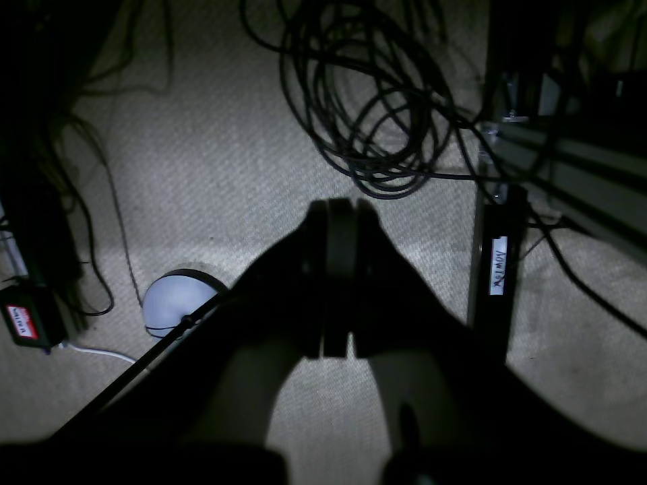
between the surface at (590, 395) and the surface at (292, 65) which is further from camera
the surface at (590, 395)
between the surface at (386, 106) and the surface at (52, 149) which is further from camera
the surface at (52, 149)
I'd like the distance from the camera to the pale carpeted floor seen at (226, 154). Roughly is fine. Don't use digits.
forty-eight centimetres
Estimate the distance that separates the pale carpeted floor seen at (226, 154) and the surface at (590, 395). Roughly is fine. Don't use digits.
sixty-two centimetres
